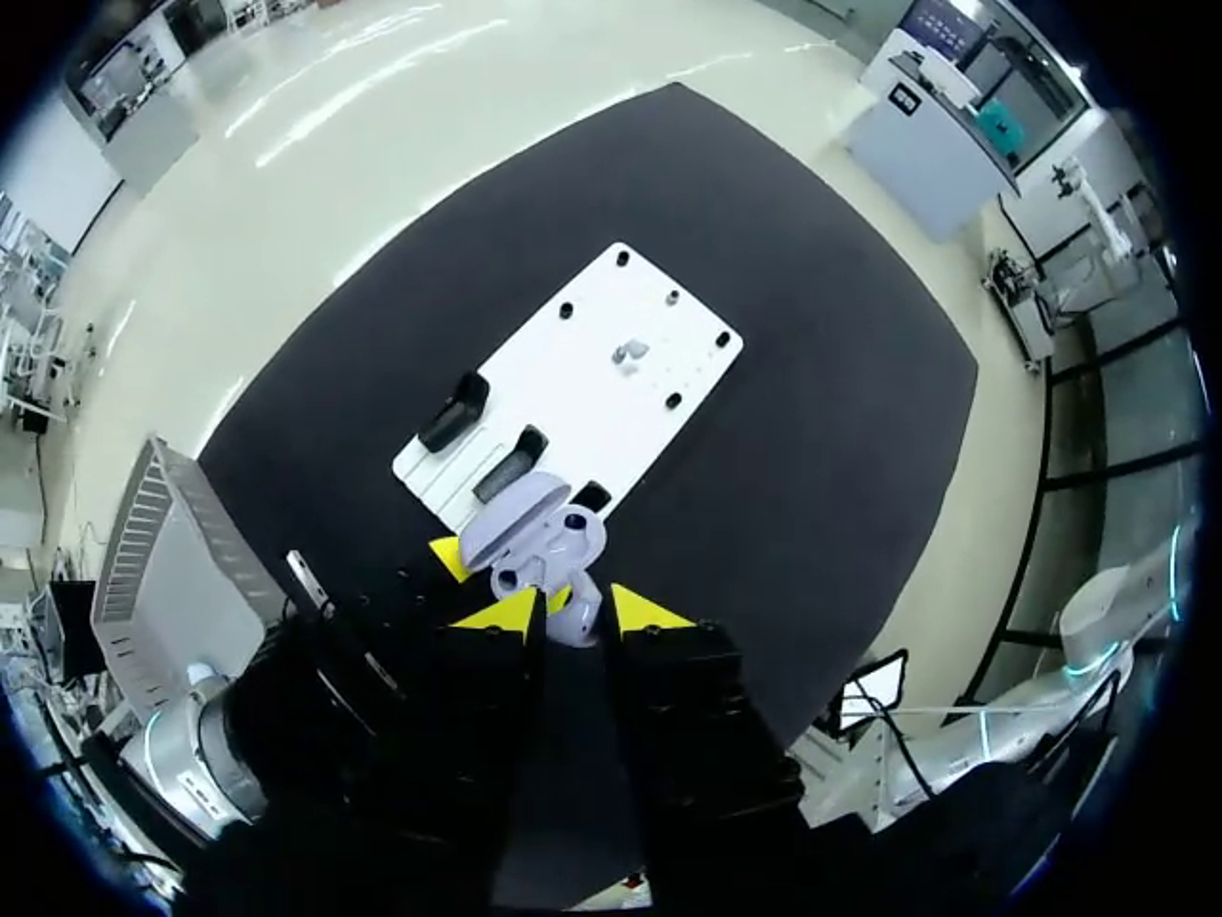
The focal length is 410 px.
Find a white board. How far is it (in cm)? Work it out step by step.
Location: (604, 419)
Edges: (503, 345), (640, 476)
Size in pixels = √((640 - 503)² + (476 - 345)²) = 190 px
Physical size ≈ 15.8 cm
Depth = focal length · physical size / size in pixels = 410 · 15.8 / 190 = 34.1 cm
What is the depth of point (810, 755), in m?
0.480
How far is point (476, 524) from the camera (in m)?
0.135
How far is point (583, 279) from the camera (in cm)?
35.2
